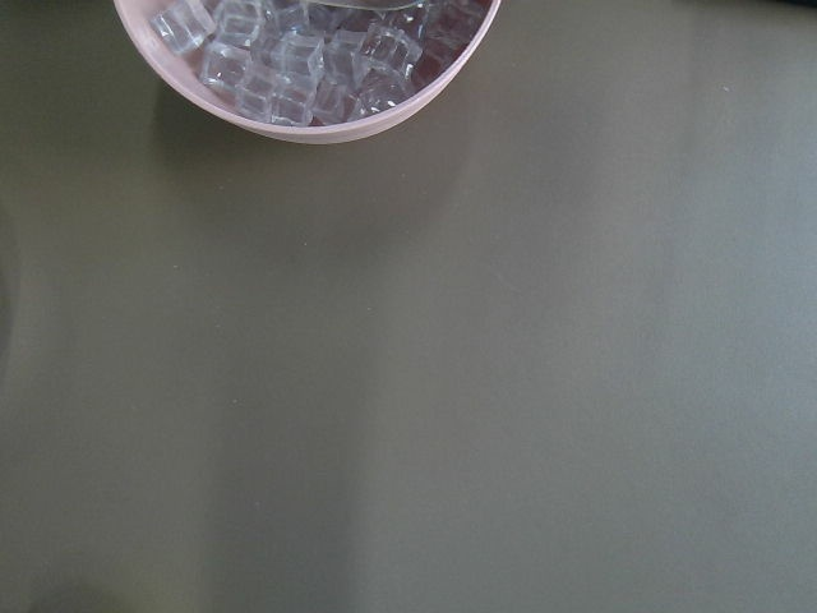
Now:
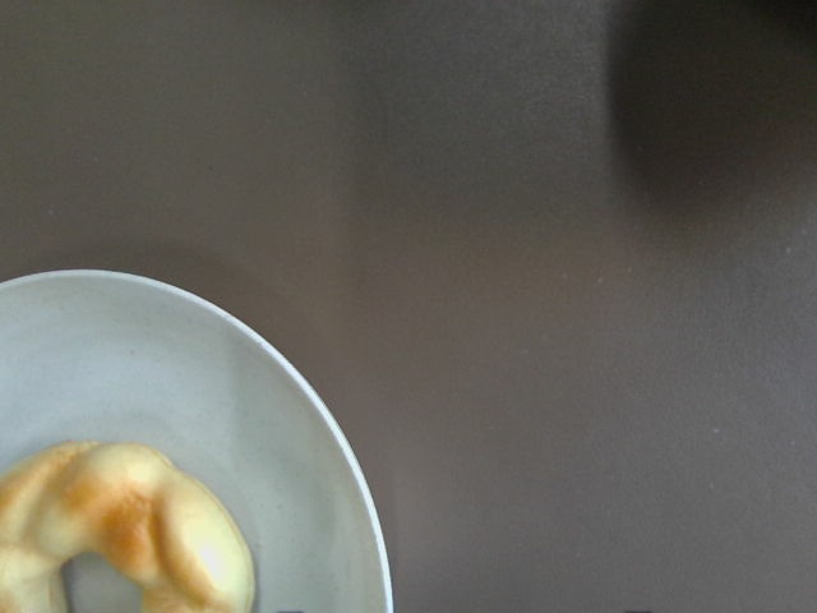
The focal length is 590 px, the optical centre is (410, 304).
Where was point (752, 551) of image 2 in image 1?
[186, 323]
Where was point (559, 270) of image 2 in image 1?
[122, 181]
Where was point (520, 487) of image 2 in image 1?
[85, 284]
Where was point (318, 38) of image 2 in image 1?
[21, 44]
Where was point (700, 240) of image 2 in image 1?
[188, 176]
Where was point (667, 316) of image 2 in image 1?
[167, 210]
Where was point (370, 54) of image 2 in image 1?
[47, 57]
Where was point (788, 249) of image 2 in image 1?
[226, 186]
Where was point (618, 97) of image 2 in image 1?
[163, 102]
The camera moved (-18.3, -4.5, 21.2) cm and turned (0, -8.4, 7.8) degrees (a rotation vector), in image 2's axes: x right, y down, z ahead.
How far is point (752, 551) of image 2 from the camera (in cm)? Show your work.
Match in image 1: (186, 323)
Lens distortion: small
Without the rotation = (186, 323) rotated by (0, 8.4, -7.8) degrees = (285, 345)
Disparity in x = 285 − 752 = -467 px
Pixels from centre = 285 − 410 = -125 px
Depth = (focal length × move right − pixels from centre × move ahead) ÷ disparity = (590 × (-18.3) − (-125) × 21.2) ÷ (-467) = (-10797 − (-2650)) ÷ (-467) = -8147 ÷ (-467) = 17.4 cm
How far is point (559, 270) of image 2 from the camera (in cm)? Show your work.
Match in image 1: (122, 181)
Lens distortion: small
Without the rotation = (122, 181) rotated by (0, 8.4, -7.8) degrees = (210, 220)
Disparity in x = 210 − 559 = -349 px
Pixels from centre = 210 − 410 = -200 px
Depth = (focal length × move right − pixels from centre × move ahead) ÷ disparity = (590 × (-18.3) − (-200) × 21.2) ÷ (-349) = (-10797 − (-4240)) ÷ (-349) = -6557 ÷ (-349) = 18.8 cm
